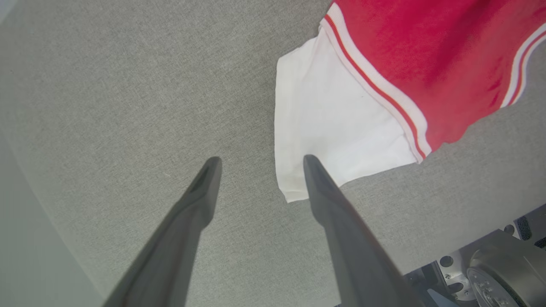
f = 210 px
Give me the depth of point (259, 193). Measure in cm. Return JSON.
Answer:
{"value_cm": 21.1}
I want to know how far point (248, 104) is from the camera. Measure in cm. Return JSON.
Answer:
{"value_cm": 19.9}
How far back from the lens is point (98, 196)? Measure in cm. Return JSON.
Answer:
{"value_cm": 23.1}
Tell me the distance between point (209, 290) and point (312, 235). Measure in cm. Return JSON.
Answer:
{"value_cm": 13.8}
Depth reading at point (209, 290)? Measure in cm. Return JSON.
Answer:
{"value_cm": 23.7}
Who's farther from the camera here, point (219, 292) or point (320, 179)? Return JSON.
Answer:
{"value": "point (219, 292)"}
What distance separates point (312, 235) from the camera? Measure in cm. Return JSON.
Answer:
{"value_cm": 21.6}
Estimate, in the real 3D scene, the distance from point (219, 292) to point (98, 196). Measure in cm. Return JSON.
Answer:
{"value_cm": 17.6}
